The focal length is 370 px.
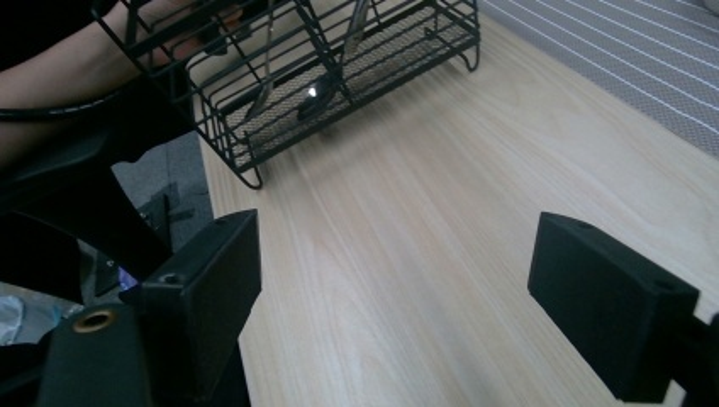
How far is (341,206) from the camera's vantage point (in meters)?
0.255

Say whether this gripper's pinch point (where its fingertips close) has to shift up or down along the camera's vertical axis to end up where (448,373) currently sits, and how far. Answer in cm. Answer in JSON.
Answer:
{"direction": "down", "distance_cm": 7.6}

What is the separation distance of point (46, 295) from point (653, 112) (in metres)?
1.380

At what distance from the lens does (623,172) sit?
202 mm

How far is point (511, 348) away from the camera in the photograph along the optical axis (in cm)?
17.4

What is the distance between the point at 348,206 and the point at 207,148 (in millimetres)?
172

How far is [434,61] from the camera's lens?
25.8cm

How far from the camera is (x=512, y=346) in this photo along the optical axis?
174 mm

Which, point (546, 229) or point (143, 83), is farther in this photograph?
point (143, 83)

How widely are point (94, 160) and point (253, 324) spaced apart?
0.837 feet

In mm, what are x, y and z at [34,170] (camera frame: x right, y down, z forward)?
(-312, -31, 352)

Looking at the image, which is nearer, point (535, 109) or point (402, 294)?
point (402, 294)

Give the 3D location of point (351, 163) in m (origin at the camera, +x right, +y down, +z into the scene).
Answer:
(-0.005, -0.029, 0.274)

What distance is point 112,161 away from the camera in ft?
1.211

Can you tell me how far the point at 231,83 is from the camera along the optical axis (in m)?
0.393

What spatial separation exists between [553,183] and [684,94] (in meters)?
0.095

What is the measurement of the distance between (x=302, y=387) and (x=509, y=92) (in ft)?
0.764

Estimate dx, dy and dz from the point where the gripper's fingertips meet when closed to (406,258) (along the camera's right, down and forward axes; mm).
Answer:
(19, 26, 105)

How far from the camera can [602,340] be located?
75mm

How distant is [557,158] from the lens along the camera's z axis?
0.220 meters

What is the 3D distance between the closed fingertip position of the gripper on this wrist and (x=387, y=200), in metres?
0.133

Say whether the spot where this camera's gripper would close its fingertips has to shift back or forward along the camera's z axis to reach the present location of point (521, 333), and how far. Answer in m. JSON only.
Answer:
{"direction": "forward", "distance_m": 0.063}

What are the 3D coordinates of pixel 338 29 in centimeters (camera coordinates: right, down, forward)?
(-2.2, -18.2, 38.6)

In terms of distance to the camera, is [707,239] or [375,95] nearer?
[707,239]

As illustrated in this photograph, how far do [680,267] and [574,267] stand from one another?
0.131m

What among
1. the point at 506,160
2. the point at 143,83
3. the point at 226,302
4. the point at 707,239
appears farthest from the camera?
the point at 143,83

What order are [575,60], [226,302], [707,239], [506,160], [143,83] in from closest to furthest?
[226,302], [707,239], [506,160], [575,60], [143,83]
